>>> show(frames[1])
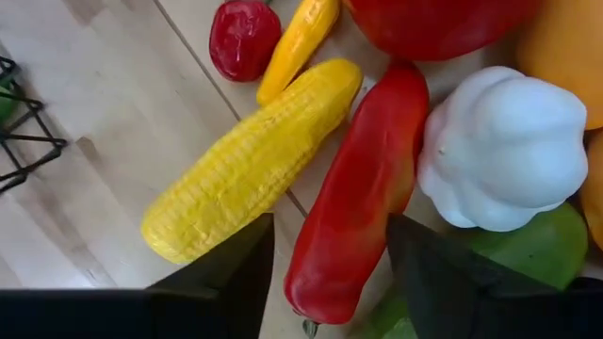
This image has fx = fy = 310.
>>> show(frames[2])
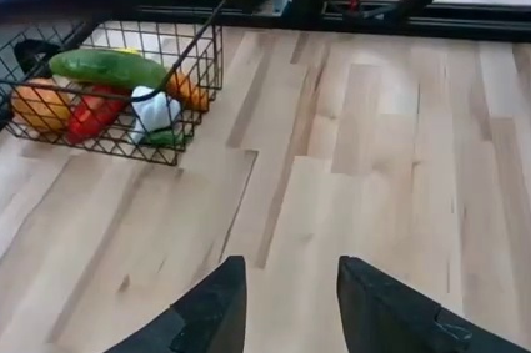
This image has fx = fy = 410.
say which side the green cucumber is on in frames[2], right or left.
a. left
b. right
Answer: a
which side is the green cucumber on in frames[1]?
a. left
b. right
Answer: b
